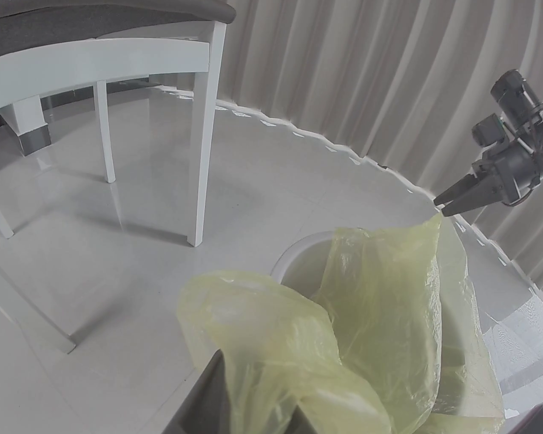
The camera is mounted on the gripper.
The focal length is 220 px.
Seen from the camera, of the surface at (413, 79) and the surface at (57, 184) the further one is the surface at (413, 79).
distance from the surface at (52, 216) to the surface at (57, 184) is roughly 166 millimetres
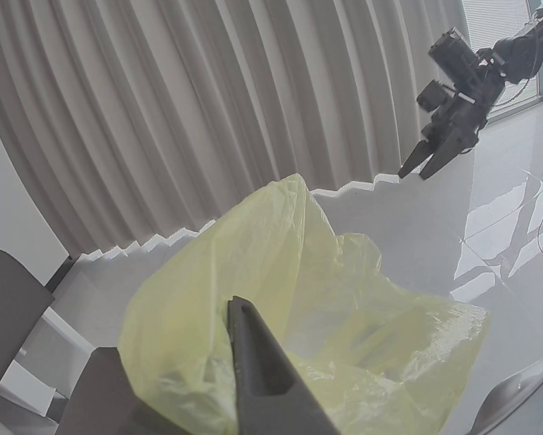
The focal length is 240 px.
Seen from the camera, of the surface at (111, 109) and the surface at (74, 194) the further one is the surface at (74, 194).
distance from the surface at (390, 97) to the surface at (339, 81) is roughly 308 millimetres
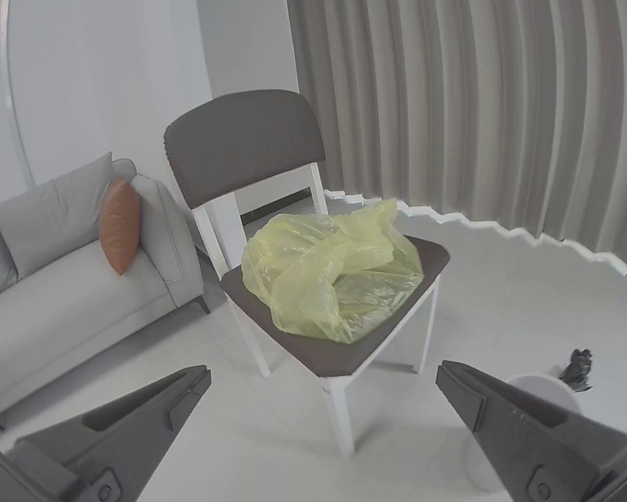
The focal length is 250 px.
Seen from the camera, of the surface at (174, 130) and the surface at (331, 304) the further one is the surface at (174, 130).
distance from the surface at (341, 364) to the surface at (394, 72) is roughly 1813 millimetres
